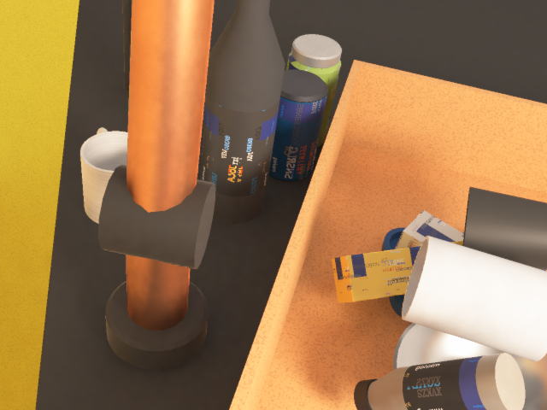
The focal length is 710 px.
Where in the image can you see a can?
(297, 125)

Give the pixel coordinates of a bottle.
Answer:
[447, 386]

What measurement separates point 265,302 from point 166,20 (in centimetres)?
34.1

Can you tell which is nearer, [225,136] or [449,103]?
[225,136]

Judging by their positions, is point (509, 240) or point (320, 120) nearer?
point (509, 240)

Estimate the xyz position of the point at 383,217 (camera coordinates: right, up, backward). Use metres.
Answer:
(0.128, -0.014, -0.826)

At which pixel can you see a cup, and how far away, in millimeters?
(523, 230), 631 millimeters

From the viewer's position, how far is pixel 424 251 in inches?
24.65

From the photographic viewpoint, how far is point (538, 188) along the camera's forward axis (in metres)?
0.898

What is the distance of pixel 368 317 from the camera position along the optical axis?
2.323ft

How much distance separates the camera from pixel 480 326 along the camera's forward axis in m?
0.566

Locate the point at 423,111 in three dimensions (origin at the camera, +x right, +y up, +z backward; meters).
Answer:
(0.184, 0.115, -0.871)

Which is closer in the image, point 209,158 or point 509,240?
point 509,240

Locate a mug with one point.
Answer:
(485, 299)

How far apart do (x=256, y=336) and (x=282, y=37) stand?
2.341ft

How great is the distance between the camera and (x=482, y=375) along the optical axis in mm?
503

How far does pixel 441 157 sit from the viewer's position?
0.906 metres

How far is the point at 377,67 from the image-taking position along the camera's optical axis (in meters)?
0.852

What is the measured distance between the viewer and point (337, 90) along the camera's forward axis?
1032mm

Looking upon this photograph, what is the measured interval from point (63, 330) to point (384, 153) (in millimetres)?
471

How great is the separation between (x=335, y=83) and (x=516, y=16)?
23.97 inches
